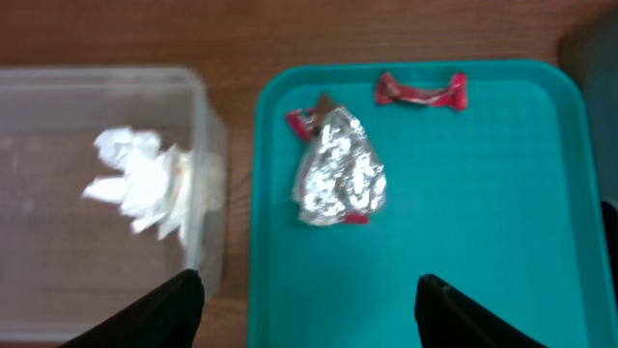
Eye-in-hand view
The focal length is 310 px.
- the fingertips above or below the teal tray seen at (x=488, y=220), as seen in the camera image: Below.
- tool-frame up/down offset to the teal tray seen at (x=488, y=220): 9 centimetres down.
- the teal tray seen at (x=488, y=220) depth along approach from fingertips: 17 centimetres.
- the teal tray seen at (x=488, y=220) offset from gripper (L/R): 16 centimetres right.
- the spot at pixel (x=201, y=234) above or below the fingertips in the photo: Above.
